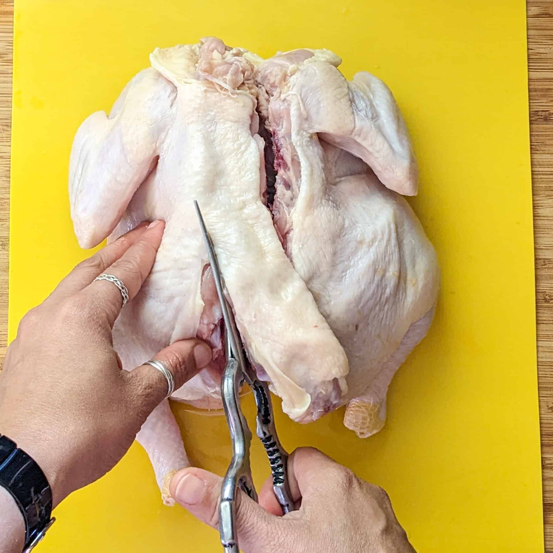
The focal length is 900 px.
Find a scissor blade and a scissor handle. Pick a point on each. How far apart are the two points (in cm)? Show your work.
Scissor blade: at (221, 294), depth ≈ 48.8 cm
Scissor handle: at (272, 446), depth ≈ 48.4 cm
Difference in the image plane ≈ 8.6 cm
Depth difference = 48.8 - 48.4 = 0.4 cm
Distance = √(difference in the image plane² + depth difference²) = √(8.6² + 0.4²) = 8.6 cm
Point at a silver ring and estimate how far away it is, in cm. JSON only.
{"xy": [165, 374], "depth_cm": 47.2}
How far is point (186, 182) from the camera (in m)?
0.499
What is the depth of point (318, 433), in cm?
61.4
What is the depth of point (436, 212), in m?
0.616
